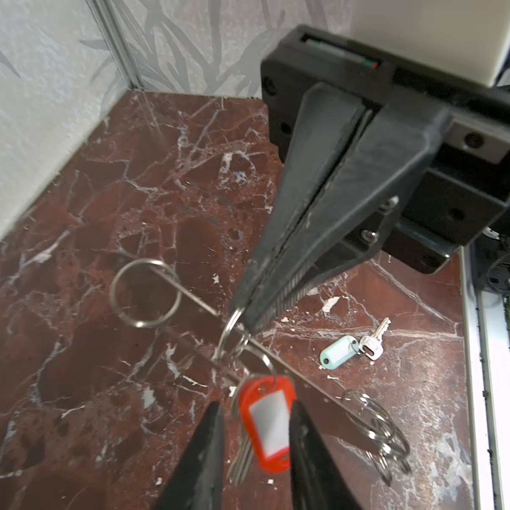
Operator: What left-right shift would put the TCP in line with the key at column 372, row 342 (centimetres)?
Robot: right 13.9 centimetres
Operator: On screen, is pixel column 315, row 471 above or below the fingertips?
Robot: below
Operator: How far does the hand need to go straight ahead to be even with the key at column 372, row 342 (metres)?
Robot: 0.193 metres
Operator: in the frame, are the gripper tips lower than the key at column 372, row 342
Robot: yes
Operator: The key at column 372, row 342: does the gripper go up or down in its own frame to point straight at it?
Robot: down
